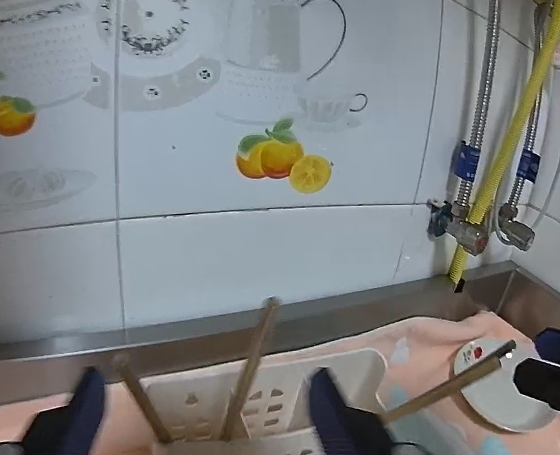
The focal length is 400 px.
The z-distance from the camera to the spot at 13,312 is 28 centimetres.
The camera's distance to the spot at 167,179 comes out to 31 centimetres.
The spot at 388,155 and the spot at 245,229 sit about 17 centimetres from each other.
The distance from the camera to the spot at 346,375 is 32 centimetres.
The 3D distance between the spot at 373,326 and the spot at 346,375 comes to 16 centimetres.
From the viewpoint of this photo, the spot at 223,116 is 31 centimetres away.
